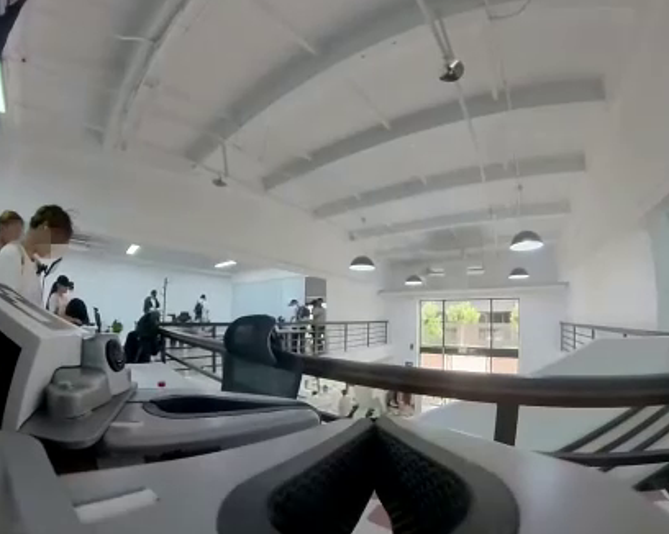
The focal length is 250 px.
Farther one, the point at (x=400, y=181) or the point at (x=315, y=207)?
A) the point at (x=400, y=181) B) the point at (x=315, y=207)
B) the point at (x=315, y=207)
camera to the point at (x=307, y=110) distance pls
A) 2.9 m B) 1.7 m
A) 2.9 m
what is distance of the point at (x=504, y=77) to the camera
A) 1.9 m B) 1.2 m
A) 1.9 m
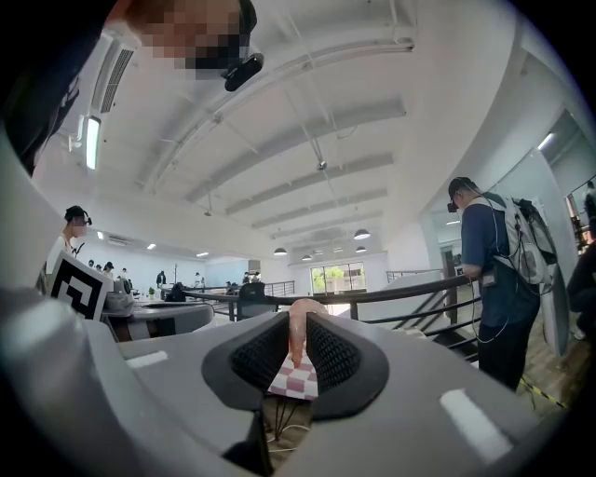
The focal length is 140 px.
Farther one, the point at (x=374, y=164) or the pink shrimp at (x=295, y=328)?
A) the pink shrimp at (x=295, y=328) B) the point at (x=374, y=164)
B) the point at (x=374, y=164)
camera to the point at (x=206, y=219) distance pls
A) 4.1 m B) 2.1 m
A) 4.1 m
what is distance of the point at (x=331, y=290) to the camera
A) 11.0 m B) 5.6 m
B) 5.6 m
